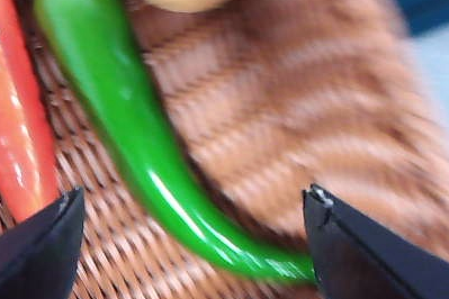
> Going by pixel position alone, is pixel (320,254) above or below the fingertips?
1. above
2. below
2. below
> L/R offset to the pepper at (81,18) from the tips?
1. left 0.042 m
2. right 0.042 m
1. left 0.042 m
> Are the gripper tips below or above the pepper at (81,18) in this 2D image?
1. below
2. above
1. below
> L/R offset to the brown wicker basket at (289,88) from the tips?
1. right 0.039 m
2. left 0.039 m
1. right 0.039 m
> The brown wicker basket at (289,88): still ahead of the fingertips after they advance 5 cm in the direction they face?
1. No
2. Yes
2. Yes
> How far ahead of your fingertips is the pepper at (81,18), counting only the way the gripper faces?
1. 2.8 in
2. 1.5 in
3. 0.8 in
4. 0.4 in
1. 2.8 in
